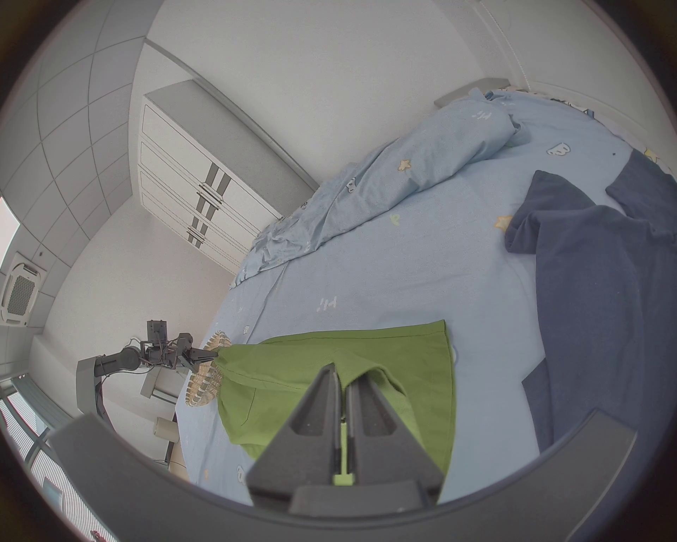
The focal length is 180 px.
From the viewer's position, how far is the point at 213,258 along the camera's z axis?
2.130 m

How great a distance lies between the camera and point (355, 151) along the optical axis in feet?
4.088

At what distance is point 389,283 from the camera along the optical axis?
28.7 centimetres

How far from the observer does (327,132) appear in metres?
1.165

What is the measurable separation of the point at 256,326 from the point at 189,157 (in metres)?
1.379

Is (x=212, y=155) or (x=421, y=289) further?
(x=212, y=155)

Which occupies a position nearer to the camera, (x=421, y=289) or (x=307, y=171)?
(x=421, y=289)

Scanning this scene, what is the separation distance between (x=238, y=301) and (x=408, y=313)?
2.969ft

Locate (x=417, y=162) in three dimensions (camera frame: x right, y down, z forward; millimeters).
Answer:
(178, -241, 349)

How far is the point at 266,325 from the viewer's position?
49.4 cm

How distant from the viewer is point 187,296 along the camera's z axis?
2.183 meters

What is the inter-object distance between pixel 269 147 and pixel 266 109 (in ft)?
1.046

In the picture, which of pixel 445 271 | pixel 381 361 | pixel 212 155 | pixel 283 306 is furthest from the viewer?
pixel 212 155

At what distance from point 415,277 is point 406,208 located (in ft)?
0.615

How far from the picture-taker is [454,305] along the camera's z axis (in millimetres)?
194

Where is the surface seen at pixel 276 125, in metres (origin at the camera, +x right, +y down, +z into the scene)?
(-0.487, -1.163, 1.175)

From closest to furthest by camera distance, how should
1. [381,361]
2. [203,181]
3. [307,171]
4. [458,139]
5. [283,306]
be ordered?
[381,361] → [458,139] → [283,306] → [203,181] → [307,171]

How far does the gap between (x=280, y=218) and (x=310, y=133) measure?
71.3cm

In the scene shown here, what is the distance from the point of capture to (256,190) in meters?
1.164

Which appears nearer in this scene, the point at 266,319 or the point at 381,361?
the point at 381,361

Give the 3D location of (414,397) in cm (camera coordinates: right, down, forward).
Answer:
(8.0, 13.0, 15.8)

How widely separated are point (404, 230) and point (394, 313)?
6.72 inches

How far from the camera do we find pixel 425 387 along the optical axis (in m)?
0.159
